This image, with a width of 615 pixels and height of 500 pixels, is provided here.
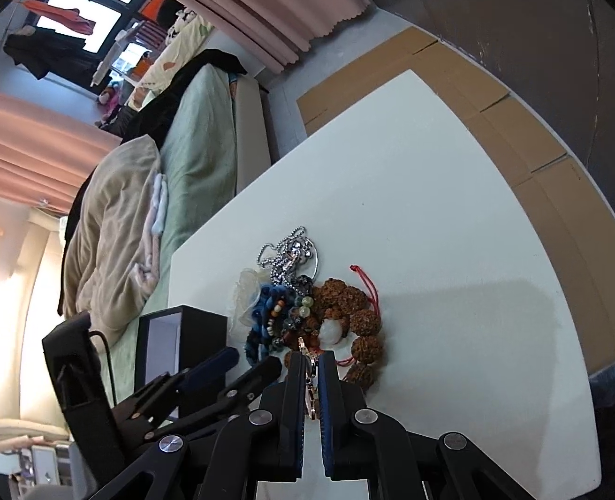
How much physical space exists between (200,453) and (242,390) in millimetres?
115

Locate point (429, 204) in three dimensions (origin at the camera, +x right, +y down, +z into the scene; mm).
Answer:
(85, -34, 189)

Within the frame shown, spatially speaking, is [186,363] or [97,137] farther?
[97,137]

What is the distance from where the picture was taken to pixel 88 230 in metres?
0.706

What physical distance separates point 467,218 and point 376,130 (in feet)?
0.420

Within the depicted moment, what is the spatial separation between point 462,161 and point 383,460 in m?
0.194

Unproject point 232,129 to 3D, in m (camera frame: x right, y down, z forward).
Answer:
(-0.252, -0.418, 0.906)

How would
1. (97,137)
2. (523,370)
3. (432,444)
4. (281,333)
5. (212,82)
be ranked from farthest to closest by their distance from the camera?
(97,137), (212,82), (281,333), (523,370), (432,444)

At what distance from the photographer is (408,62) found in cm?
89.4

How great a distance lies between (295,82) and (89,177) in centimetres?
110.3

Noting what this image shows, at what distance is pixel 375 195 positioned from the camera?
225mm

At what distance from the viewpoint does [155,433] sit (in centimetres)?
13.2

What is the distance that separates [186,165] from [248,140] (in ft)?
1.179

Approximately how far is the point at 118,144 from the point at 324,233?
201.5cm

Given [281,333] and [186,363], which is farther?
[186,363]

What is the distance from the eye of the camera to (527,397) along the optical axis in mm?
105

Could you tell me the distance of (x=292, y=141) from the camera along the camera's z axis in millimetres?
1165

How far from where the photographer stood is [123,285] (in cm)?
49.1

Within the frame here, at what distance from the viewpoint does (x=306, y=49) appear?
4.383ft

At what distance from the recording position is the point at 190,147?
27.15 inches

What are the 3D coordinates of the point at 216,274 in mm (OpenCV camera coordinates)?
(-113, 28, 344)

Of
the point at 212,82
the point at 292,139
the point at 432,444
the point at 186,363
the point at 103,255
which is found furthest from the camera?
the point at 292,139

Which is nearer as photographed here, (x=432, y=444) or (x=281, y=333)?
(x=432, y=444)
